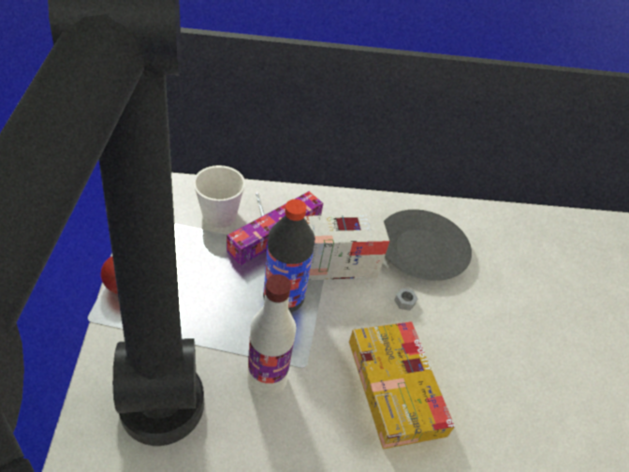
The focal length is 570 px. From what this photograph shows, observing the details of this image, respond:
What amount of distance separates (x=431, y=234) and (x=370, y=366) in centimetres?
34.4

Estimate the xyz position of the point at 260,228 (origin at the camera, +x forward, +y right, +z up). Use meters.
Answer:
(0.981, -0.094, 0.014)

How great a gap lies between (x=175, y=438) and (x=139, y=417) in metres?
0.055

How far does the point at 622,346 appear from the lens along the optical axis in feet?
3.165

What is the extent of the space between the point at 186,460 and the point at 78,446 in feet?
0.477

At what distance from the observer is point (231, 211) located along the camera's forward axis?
1003 mm

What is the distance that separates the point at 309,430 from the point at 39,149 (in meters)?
0.561

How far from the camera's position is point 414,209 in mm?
1097

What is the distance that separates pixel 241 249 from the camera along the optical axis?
0.946 m

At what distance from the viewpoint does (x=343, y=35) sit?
2.790 m

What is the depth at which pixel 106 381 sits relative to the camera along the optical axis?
0.807 meters

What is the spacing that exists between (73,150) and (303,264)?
478mm

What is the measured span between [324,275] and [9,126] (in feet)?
2.093

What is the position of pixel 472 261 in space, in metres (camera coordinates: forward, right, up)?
(1.052, 0.290, -0.047)

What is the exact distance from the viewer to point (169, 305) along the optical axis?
0.636 m

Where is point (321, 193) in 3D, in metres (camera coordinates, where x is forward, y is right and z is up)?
(1.126, 0.014, 0.085)

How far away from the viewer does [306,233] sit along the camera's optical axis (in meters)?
0.814

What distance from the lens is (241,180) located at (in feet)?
3.321
